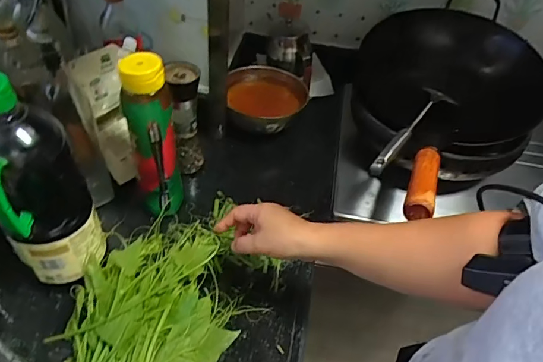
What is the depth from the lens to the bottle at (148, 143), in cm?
59.3
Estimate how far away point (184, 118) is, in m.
0.662
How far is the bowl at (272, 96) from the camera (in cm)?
82.3
